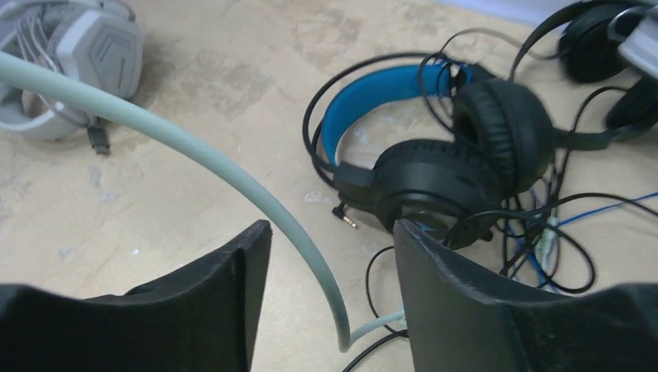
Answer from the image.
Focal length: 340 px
Estimate how far from the lens the spot at pixel (596, 176) is.
a: 31.2 cm
b: 14.4 cm
Answer: a
Estimate how far from the lens the spot at pixel (313, 333) is.
a: 28.5 cm
b: 52.4 cm
c: 177.6 cm
d: 96.5 cm
Answer: a
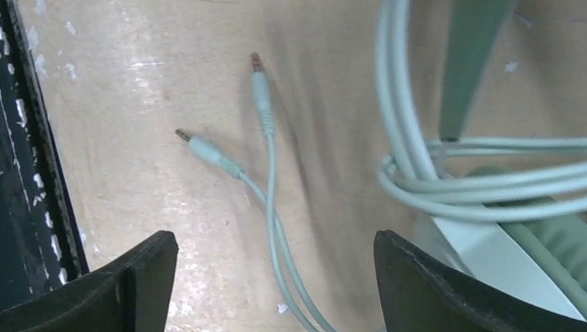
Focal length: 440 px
Estimate how far from the lens the spot at pixel (73, 81) is.
a: 22.1 cm
b: 45.8 cm
Answer: a
Estimate how far from the lens the spot at pixel (301, 70) is.
a: 35.5 cm
b: 57.5 cm
c: 21.9 cm
Answer: c
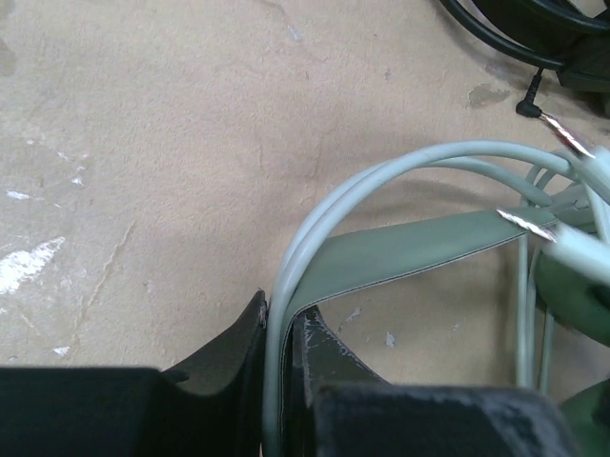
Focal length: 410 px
Estimate how far from the lens the spot at pixel (359, 72) is.
a: 9.8 cm
b: 45.7 cm
c: 4.5 cm
d: 21.1 cm
Answer: d
Estimate how far from the lens the spot at pixel (516, 35) is.
a: 31.6 cm
b: 22.3 cm
Answer: b
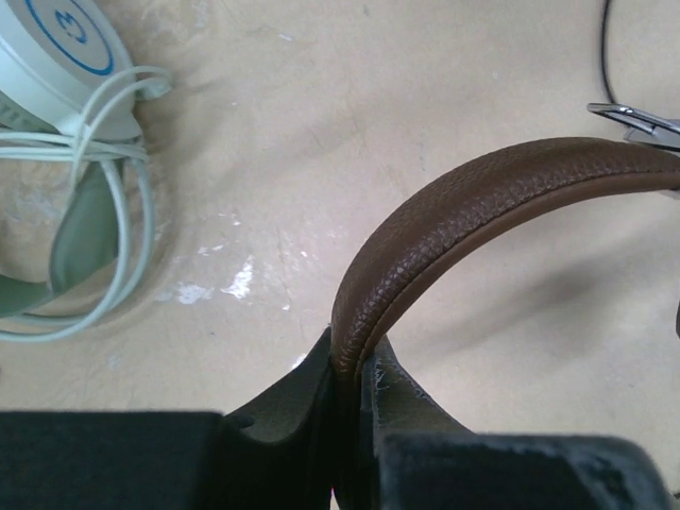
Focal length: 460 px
Estimate how far from the lens the spot at pixel (151, 149) is.
a: 50.9 cm
b: 31.4 cm
c: 19.3 cm
d: 11.9 cm
Answer: b
Estimate how far from the lens the spot at pixel (653, 85) is.
a: 26.1 cm
b: 14.4 cm
Answer: a
